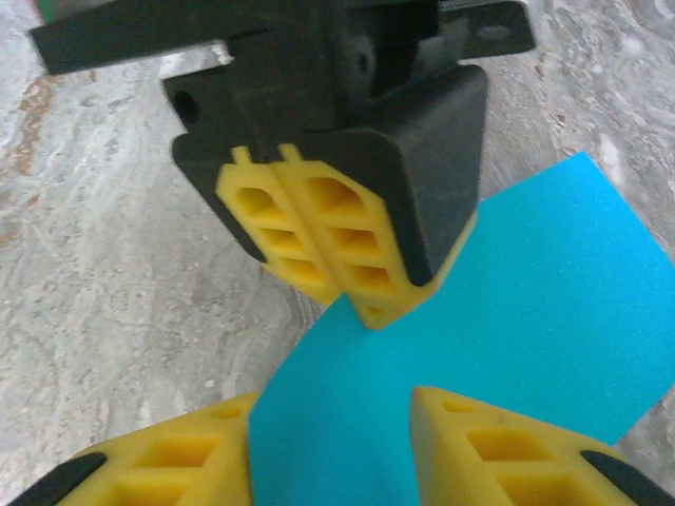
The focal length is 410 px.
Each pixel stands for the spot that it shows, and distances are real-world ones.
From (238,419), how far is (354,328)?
0.047 m

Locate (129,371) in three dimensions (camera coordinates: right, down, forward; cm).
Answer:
(-6.5, 3.6, 12.6)

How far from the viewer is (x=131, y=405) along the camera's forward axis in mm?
122

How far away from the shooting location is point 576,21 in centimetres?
26.5

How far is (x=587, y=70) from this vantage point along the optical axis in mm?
246

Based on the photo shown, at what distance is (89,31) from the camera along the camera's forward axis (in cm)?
7.2

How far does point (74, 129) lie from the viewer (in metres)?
0.155

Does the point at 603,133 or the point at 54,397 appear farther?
the point at 603,133

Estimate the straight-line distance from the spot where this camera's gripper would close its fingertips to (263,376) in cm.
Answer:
4.8

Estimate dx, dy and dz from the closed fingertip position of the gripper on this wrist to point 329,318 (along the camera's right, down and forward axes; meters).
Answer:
(-0.004, -0.018, 0.018)

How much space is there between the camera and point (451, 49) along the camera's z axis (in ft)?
0.289

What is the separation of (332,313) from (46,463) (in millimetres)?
89

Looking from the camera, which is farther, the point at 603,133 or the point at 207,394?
the point at 603,133

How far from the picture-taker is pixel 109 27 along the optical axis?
6.9 cm

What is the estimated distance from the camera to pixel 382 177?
0.064 metres

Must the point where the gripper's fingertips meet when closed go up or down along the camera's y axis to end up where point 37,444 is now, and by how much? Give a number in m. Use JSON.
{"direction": "down", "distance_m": 0.018}

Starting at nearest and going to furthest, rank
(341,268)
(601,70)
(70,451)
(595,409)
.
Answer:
(341,268)
(70,451)
(595,409)
(601,70)

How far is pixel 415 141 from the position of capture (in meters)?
0.062

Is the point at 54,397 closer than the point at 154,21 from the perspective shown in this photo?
No

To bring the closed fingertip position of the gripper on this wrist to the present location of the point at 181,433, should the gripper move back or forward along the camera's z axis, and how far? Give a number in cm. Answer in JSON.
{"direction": "back", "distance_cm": 2.2}

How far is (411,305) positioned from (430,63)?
51 millimetres

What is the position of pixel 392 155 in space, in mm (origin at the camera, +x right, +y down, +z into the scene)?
(8, -14, 60)

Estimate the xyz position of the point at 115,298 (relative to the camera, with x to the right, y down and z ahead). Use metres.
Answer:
(-0.073, 0.015, 0.134)

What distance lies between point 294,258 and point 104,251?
80mm

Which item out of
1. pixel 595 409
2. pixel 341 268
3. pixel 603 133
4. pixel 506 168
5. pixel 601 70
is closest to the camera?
pixel 341 268

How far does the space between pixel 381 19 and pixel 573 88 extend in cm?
21.9

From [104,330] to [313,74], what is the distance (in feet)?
0.371
